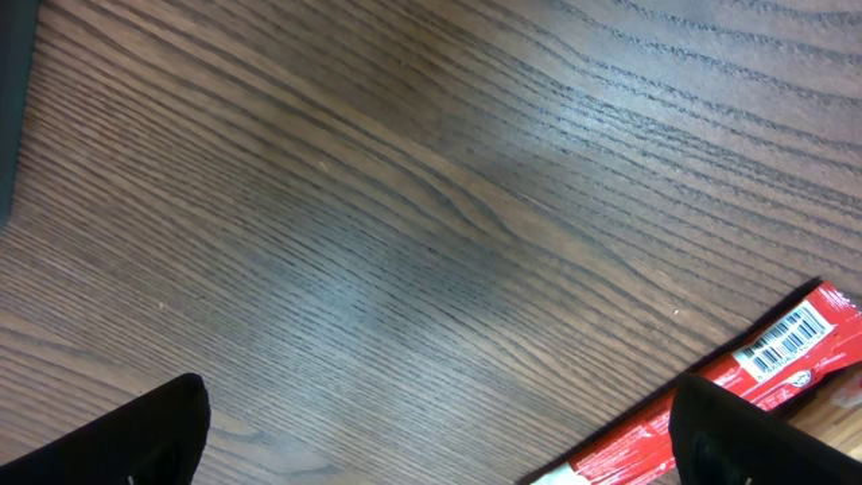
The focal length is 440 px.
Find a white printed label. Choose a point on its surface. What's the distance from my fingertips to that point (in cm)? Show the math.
Where the fingertips would meet: pixel (428, 398), depth: about 9.5 cm
White printed label: pixel (795, 334), depth: about 16.4 cm
Ahead = object depth - fingertip depth = 16.4 - 9.5 = 6.9 cm
Right of the fingertips: about 13.9 cm
Down from the fingertips: about 0.1 cm
Total distance = sqrt(ahead^2 + right^2 + down^2) = sqrt(6.9^2 + 13.9^2 + 0.1^2) = 15.5 cm
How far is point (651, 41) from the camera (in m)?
0.140
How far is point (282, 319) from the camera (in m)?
0.189
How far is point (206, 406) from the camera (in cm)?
9.8
